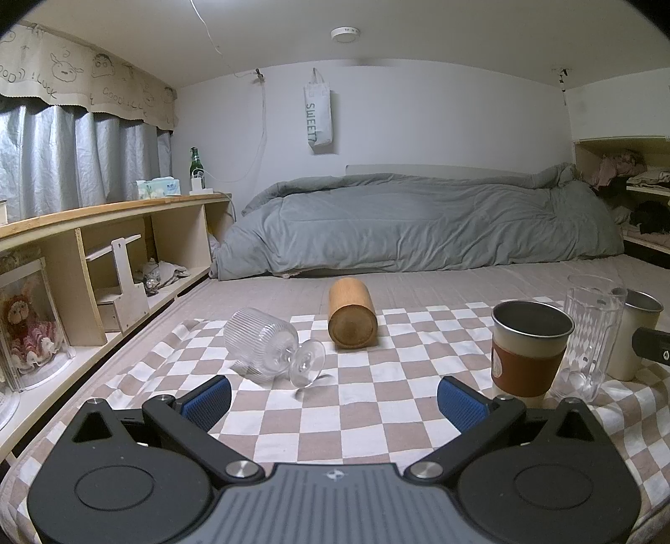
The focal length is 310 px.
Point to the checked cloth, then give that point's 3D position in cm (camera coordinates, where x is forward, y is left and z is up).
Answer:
(369,402), at (32.2, -3.6, -10.5)

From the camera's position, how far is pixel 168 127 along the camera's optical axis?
1.209 m

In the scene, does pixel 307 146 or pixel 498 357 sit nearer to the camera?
pixel 498 357

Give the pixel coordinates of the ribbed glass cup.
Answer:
(268, 350)

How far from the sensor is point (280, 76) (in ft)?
3.939

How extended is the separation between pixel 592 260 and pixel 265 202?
4.882 ft

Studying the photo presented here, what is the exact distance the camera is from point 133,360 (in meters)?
0.494

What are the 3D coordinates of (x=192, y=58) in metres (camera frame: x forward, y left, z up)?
(0.925, 0.613, 1.059)

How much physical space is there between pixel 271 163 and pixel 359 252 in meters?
0.686

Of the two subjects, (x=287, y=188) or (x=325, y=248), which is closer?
(x=325, y=248)

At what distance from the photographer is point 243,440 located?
0.897 ft

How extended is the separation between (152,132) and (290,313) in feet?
3.717

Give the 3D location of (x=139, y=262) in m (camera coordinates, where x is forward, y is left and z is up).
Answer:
(1.025, 0.754, 0.159)

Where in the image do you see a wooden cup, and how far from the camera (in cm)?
(351,314), 42.1 cm

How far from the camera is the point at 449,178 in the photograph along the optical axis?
136.3 centimetres

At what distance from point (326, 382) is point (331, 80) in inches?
56.78

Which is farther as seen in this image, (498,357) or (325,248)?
(325,248)

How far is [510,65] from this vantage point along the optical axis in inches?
41.32

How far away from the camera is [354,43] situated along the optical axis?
1.011 metres

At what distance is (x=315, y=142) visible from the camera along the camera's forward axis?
1261mm
